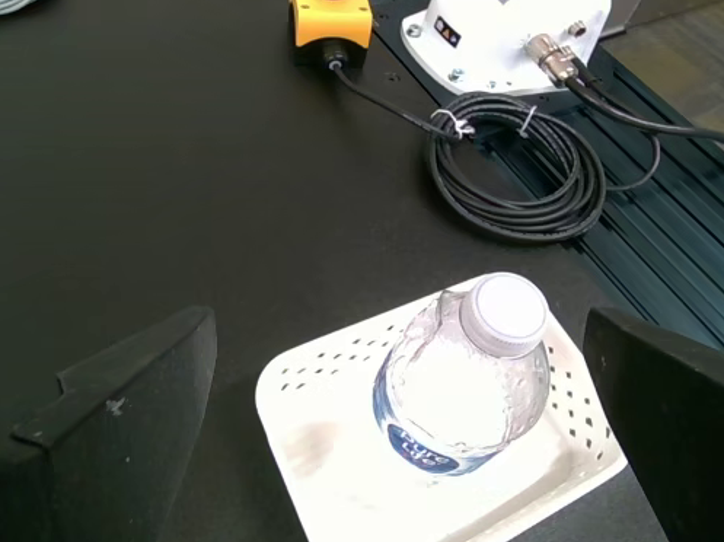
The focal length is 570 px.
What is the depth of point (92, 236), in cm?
41.1
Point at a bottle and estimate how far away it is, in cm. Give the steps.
Pixel: (465, 378)
Edge pixels: (417, 317), (526, 432)
Apparent size = sqrt((526 - 417)^2 + (432 - 317)^2) = 158 px
Real size: about 6.1 cm
Depth = focal length * real size / apparent size = 570 * 6.1 / 158 = 22.0 cm
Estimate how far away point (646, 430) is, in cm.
8.7
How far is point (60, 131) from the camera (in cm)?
46.6
